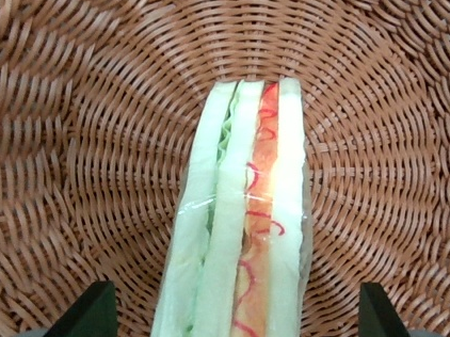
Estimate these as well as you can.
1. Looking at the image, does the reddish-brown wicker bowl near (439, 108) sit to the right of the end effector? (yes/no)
Yes.
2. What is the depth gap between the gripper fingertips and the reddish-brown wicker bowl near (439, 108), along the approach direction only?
~8.5 cm.
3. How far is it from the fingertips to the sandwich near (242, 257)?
~1.9 cm.
